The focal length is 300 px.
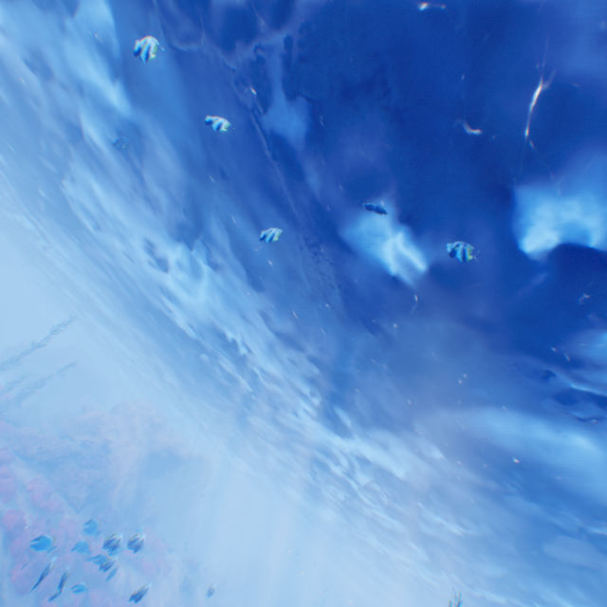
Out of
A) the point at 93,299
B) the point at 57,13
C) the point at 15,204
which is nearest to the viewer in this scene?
the point at 57,13

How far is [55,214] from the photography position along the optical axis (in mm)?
20453

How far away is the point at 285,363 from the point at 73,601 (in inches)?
608

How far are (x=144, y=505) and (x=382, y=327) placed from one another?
27.1 metres

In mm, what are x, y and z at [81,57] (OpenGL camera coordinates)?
(-6933, 7672, -9461)

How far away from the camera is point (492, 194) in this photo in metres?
5.62

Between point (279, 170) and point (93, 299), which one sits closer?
point (279, 170)

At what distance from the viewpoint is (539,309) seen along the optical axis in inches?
255

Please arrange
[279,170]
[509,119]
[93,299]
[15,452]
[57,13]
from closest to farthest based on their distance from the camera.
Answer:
[509,119]
[279,170]
[57,13]
[15,452]
[93,299]

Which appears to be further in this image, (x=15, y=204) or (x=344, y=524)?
(x=344, y=524)

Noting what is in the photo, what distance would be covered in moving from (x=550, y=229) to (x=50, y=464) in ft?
90.1

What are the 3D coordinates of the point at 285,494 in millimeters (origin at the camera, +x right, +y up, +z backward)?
(-2432, -25128, -39906)

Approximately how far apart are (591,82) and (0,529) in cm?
2202

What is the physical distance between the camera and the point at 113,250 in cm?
1859

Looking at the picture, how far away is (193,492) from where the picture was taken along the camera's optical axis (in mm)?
33906

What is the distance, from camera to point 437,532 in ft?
58.7

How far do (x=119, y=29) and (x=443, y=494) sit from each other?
20905 mm

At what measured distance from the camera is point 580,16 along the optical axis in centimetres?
387

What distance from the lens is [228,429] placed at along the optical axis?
110 feet

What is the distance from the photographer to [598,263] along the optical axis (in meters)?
5.38

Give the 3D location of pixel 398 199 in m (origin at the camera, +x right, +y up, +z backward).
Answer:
(2.09, 2.28, -6.67)

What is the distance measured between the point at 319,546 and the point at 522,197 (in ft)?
222

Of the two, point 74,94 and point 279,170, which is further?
point 74,94
